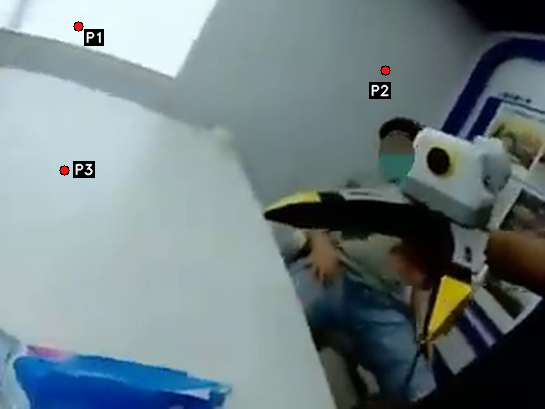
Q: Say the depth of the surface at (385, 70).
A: 2.05 m.
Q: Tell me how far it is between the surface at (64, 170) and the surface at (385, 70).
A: 2.01 m.
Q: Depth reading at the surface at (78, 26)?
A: 1.63 m.
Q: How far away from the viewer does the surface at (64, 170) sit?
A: 0.48 m.
